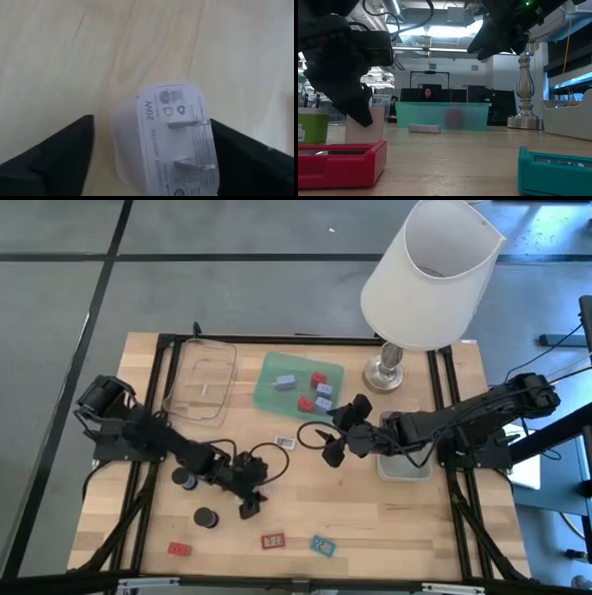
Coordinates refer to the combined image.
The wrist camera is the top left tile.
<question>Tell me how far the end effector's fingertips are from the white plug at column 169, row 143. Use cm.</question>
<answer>3.1</answer>
